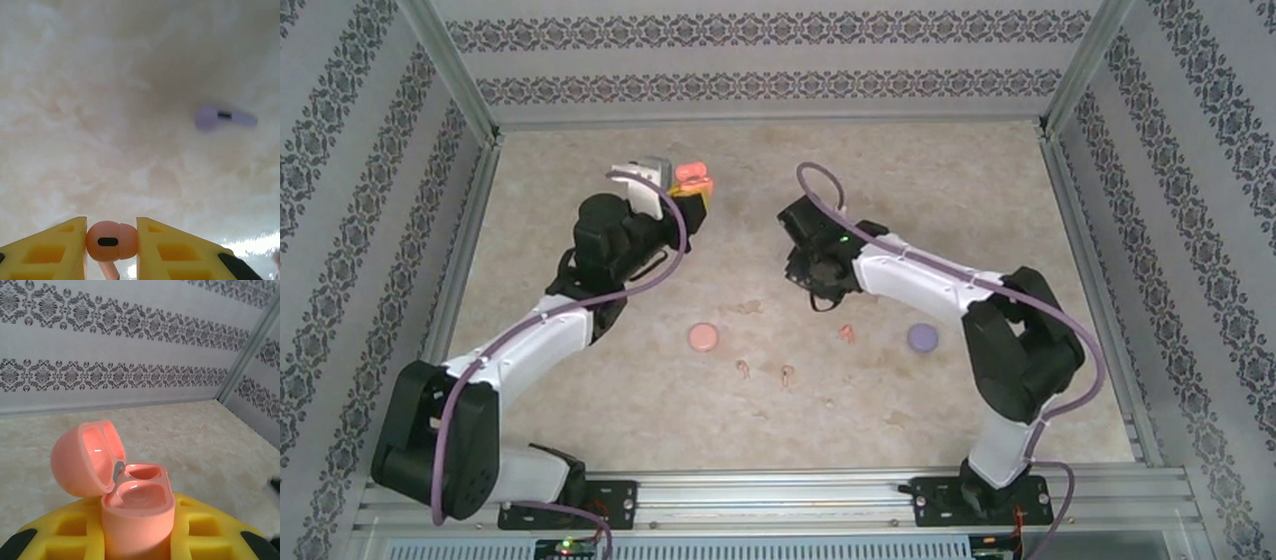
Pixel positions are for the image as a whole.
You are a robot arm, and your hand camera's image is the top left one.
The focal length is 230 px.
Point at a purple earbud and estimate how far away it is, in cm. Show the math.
Position in the image: (224, 118)
Edge pixels: (195, 119), (248, 114)
Span in the image = √((248 − 195)² + (119 − 114)²) = 53 px
Real span ≈ 3.0 cm
Depth = focal length × real span / span in the image = 230 × 3.0 / 53 = 13.0 cm
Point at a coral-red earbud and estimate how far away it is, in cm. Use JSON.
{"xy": [109, 241], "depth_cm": 8.1}
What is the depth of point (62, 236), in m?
0.07
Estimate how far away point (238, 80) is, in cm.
13.3
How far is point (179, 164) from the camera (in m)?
0.15
